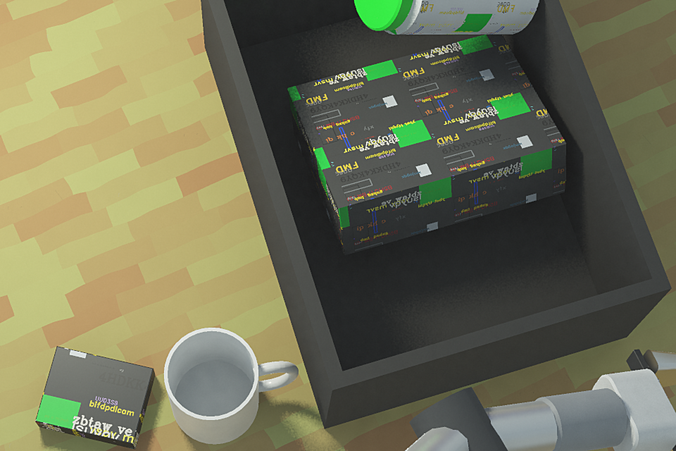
Operator: How far does the mug near <218, 384> lie from the point of view of this shot?
Robot: 1.43 m
Operator: Where along the depth axis is the box near <427, 141>, counting from the camera?
Robot: 1.40 m
Operator: How far is the spot at <474, 372> from where the picture was taken?
Robot: 1.39 m
Operator: How far into the scene is the spot at <441, 339>, counting from the camera?
Robot: 1.45 m
